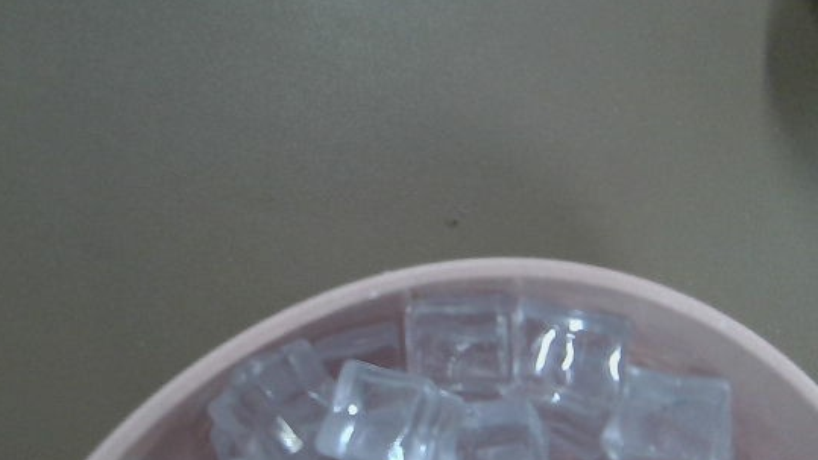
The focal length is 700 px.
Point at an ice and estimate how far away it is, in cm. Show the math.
Position in the image: (478, 342)
Edges: (405, 345), (509, 345)
Size in pixels = 509 − 405 = 104 px
Physical size ≈ 2.8 cm
Depth = focal length × physical size ÷ size in pixels = 700 × 2.8 ÷ 104 = 18.8 cm
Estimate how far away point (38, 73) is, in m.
0.210
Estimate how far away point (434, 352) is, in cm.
18.9
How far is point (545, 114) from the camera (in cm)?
23.7
